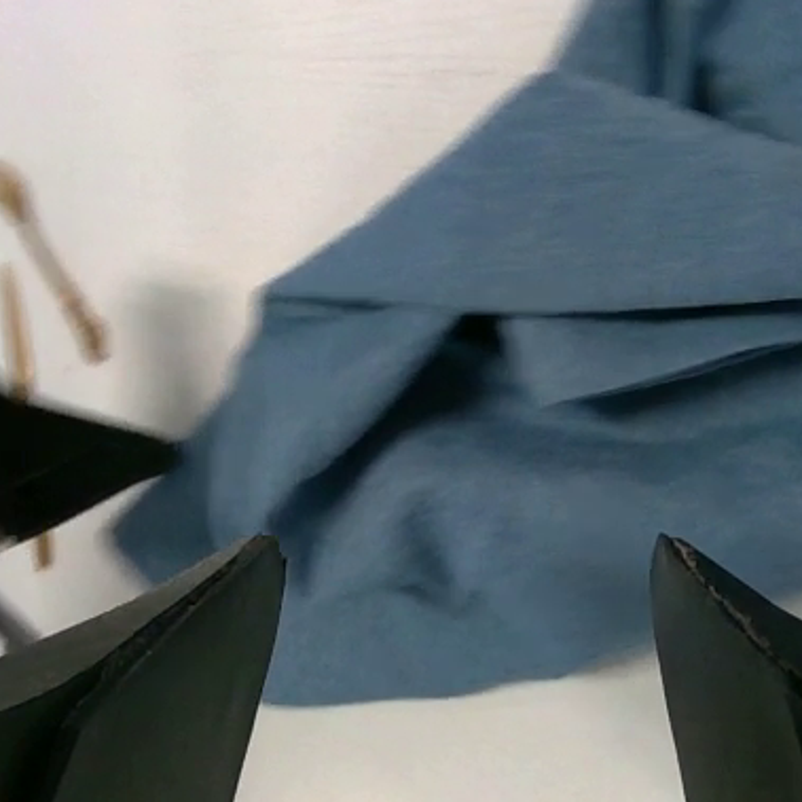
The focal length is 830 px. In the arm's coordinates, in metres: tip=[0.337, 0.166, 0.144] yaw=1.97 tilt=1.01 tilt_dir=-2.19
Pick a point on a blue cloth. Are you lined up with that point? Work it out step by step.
Blue cloth: at (745, 286)
Where the gripper would land if lowered straight down: (739, 497)
Offset right in the image ≈ 0.018 m
Offset up in the image ≈ 0.054 m
Image right, in the arm's axes = (cos(yaw), sin(yaw)) = (cos(1.97), sin(1.97)) = (-0.389, 0.921)
Image up, in the arm's axes = (-sin(yaw), cos(yaw)) = (-0.921, -0.389)
Move = offset right * image right + offset up * image up = 0.018 * (-0.389, 0.921) + 0.054 * (-0.921, -0.389) = (-0.057, -0.004) m
New position = tip + move = (0.337, 0.166) + (-0.057, -0.004) = (0.280, 0.162) m
Distance to move = sqrt((-0.057)^2 + (-0.004)^2) = 0.057 m
Lined up (within 0.02 m)? 0.057 >= 0.02, so no
